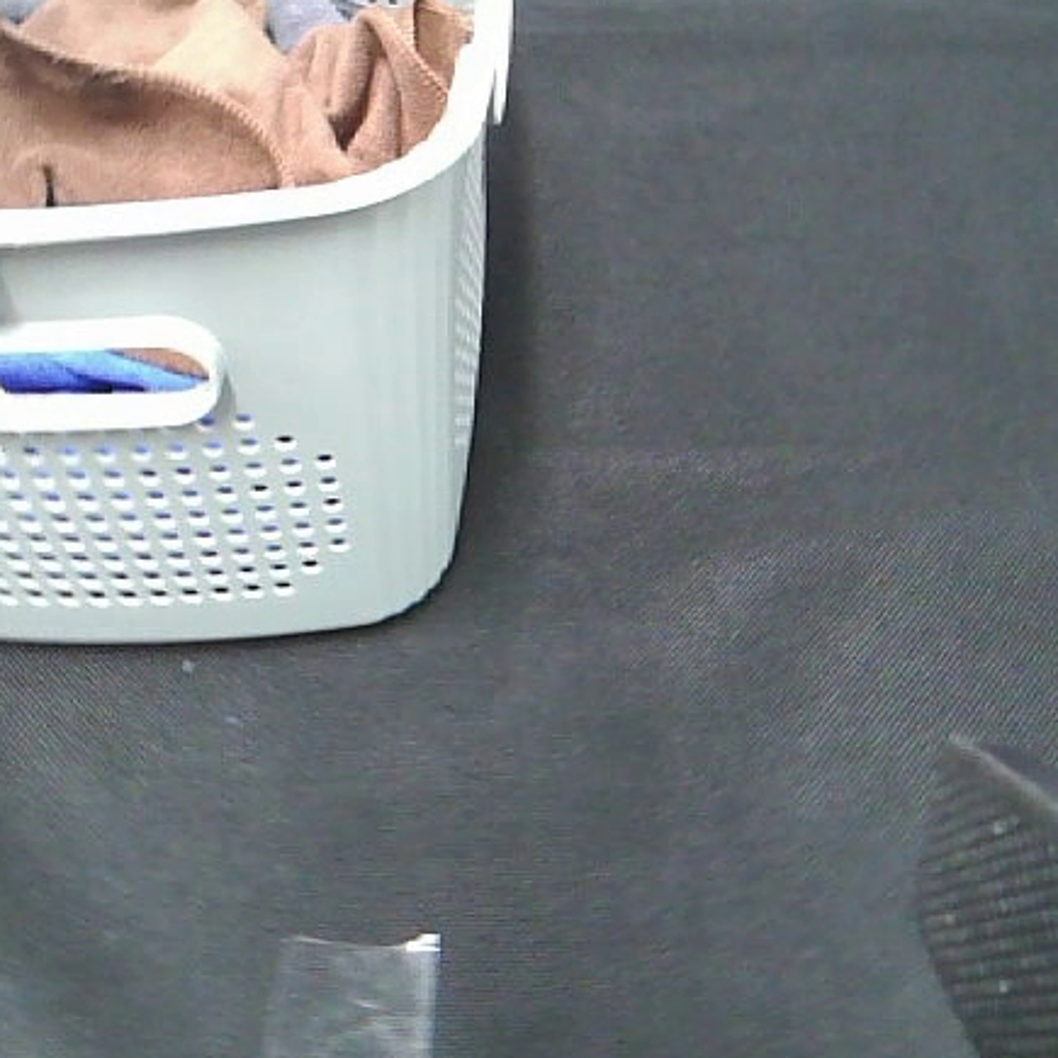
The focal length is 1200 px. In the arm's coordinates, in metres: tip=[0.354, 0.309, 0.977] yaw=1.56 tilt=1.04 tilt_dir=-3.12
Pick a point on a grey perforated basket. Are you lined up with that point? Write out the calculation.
Grey perforated basket: at (288, 421)
Spot straight below the gripper: below the image
Error right in the image ≈ -0.049 m
Error up in the image ≈ 0.176 m
Image right, in the arm's axes = (cos(yaw), sin(yaw)) = (cos(1.56), sin(1.56)) = (0.011, 1.000)
Image up, in the arm's axes = (-sin(yaw), cos(yaw)) = (-1.000, 0.011)
Move = error right × image right + error up × image up = -0.049 × (0.011, 1.000) + 0.176 × (-1.000, 0.011) = (-0.177, -0.047) m
Goal = tip + move = (0.354, 0.309) + (-0.177, -0.047) = (0.177, 0.262) m
Distance to move = √((-0.177)² + (-0.047)²) = 0.183 m
Lined up (within 0.02 m)? 0.183 ≥ 0.02, so no
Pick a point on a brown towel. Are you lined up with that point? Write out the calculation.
Brown towel: at (176, 96)
Spot straight below the gripper: below the image
Error right in the image ≈ -0.105 m
Error up in the image ≈ 0.344 m
Image right, in the arm's axes = (cos(yaw), sin(yaw)) = (cos(1.56), sin(1.56)) = (0.011, 1.000)
Image up, in the arm's axes = (-sin(yaw), cos(yaw)) = (-1.000, 0.011)
Move = error right × image right + error up × image up = -0.105 × (0.011, 1.000) + 0.344 × (-1.000, 0.011) = (-0.345, -0.101) m
Goal = tip + move = (0.354, 0.309) + (-0.345, -0.101) = (0.009, 0.208) m
Distance to move = √((-0.345)² + (-0.101)²) = 0.359 m
Lined up (within 0.02 m)? 0.359 ≥ 0.02, so no
